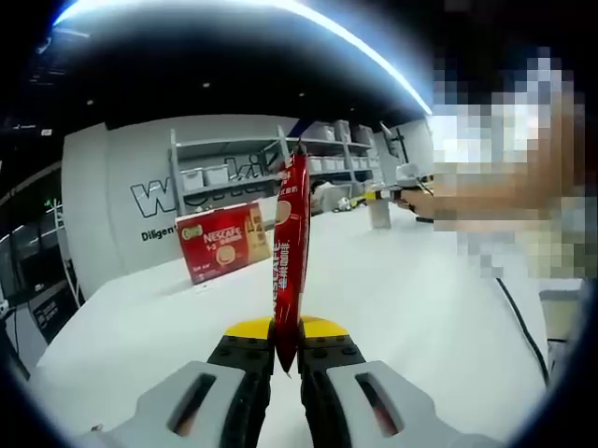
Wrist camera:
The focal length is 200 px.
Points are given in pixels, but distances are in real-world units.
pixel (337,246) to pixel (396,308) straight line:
0.343 meters
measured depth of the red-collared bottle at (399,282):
no red-collared bottle in view
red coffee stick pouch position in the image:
(290,257)
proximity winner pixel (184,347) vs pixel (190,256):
pixel (184,347)
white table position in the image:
(402,299)
